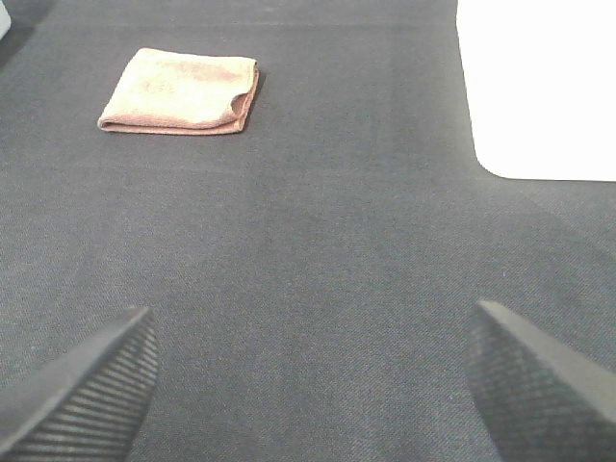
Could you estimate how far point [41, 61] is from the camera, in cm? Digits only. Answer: 64.1
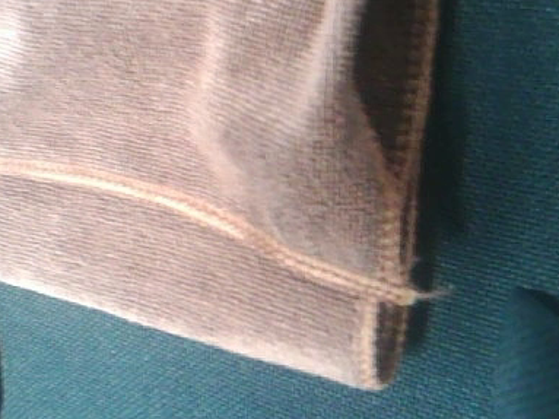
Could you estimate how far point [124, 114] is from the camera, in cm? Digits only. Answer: 18.9
